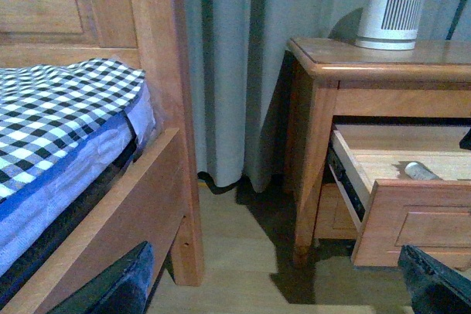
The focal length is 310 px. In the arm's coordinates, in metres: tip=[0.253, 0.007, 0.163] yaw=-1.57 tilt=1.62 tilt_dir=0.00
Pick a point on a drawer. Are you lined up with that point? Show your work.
Drawer: at (433, 224)
Spot straight below the gripper: below the image
Gap right in the image ≈ 0.189 m
Gap up in the image ≈ 0.187 m
Image right, in the arm's axes = (cos(yaw), sin(yaw)) = (cos(-1.57), sin(-1.57)) = (0.001, -1.000)
Image up, in the arm's axes = (-sin(yaw), cos(yaw)) = (1.000, 0.001)
Move = gap right × image right + gap up × image up = 0.189 × (0.001, -1.000) + 0.187 × (1.000, 0.001) = (0.187, -0.189) m
New position = tip + move = (0.253, 0.007) + (0.187, -0.189) = (0.440, -0.182) m
Length of the move = √(0.187² + (-0.189)²) = 0.266 m
Lined up (within 0.02 m)? 0.266 ≥ 0.02, so no
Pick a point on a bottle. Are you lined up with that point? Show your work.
Bottle: at (423, 171)
Spot straight below the gripper: below the image
Gap right in the image ≈ 0.250 m
Gap up in the image ≈ 0.324 m
Image right, in the arm's axes = (cos(yaw), sin(yaw)) = (cos(-1.57), sin(-1.57)) = (0.001, -1.000)
Image up, in the arm's axes = (-sin(yaw), cos(yaw)) = (1.000, 0.001)
Move = gap right × image right + gap up × image up = 0.250 × (0.001, -1.000) + 0.324 × (1.000, 0.001) = (0.324, -0.250) m
New position = tip + move = (0.253, 0.007) + (0.324, -0.250) = (0.577, -0.243) m
Length of the move = √(0.324² + (-0.250)²) = 0.409 m
Lined up (within 0.02 m)? 0.409 ≥ 0.02, so no
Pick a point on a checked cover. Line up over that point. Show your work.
Checked cover: at (63, 116)
Spot straight below the gripper: below the image
Gap right in the image ≈ -0.183 m
Gap up in the image ≈ 0.212 m
Image right, in the arm's axes = (cos(yaw), sin(yaw)) = (cos(-1.57), sin(-1.57)) = (0.001, -1.000)
Image up, in the arm's axes = (-sin(yaw), cos(yaw)) = (1.000, 0.001)
Move = gap right × image right + gap up × image up = -0.183 × (0.001, -1.000) + 0.212 × (1.000, 0.001) = (0.212, 0.183) m
New position = tip + move = (0.253, 0.007) + (0.212, 0.183) = (0.465, 0.190) m
Length of the move = √(0.212² + 0.183²) = 0.280 m
Lined up already (within 0.02 m)? 0.280 ≥ 0.02, so no
